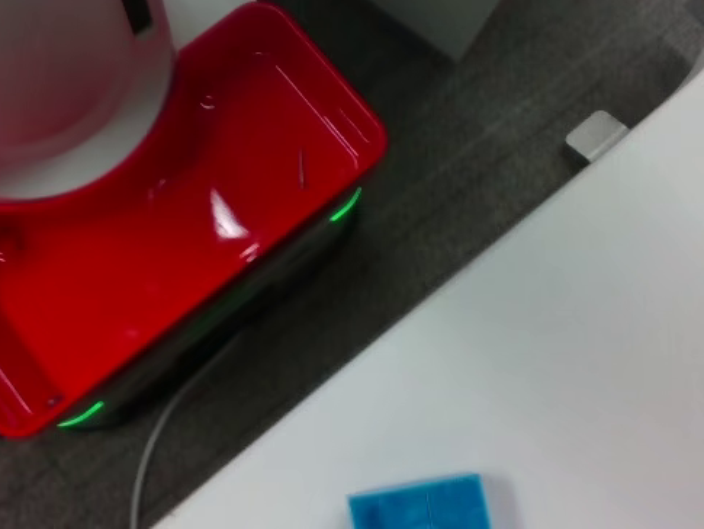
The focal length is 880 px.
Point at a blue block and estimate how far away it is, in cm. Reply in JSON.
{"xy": [421, 505], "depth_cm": 20.7}
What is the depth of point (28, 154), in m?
0.609
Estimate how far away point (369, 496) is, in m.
0.208
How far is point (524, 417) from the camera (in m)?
0.216
